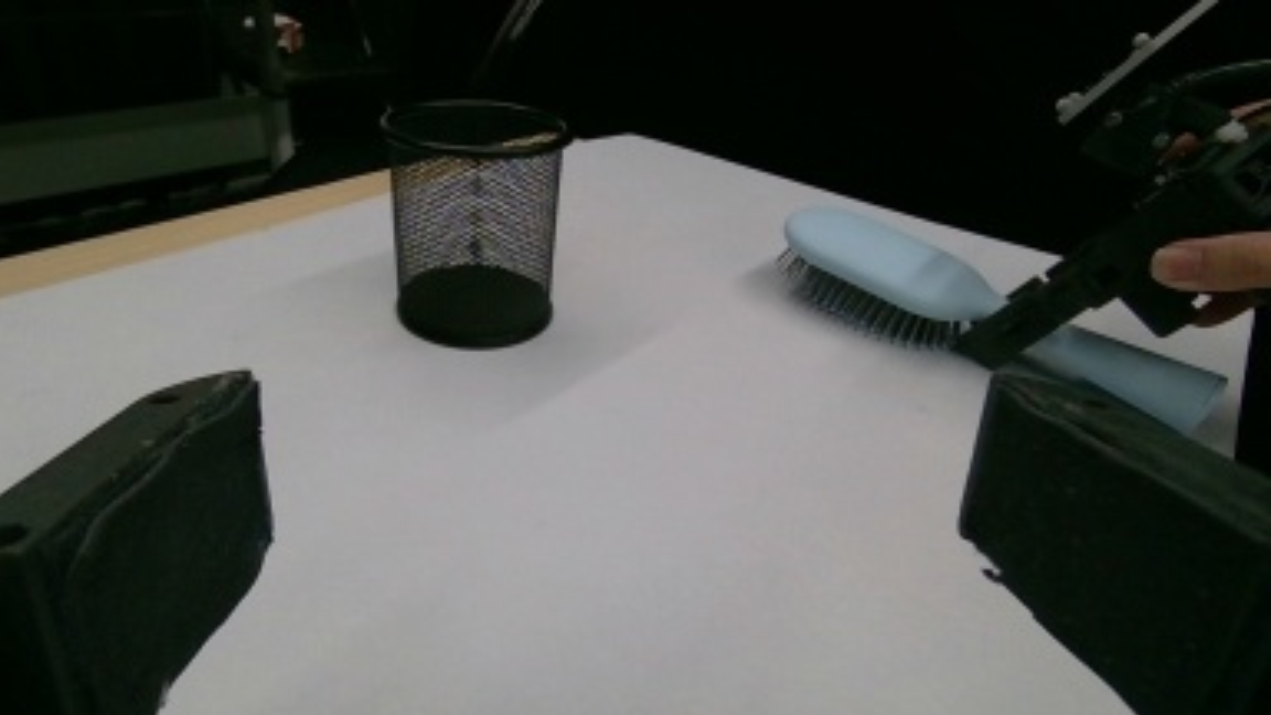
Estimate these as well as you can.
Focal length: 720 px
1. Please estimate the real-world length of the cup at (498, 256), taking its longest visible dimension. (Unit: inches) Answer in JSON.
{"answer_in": 5.0}
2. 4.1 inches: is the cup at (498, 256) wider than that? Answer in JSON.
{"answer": false}
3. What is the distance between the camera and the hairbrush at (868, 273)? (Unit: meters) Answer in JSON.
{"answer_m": 0.392}
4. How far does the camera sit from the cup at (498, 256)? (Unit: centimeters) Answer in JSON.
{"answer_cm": 33.4}
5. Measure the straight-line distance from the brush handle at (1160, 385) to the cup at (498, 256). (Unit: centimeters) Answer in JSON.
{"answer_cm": 33.1}
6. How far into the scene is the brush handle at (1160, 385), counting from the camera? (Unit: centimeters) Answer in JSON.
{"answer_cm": 35.1}
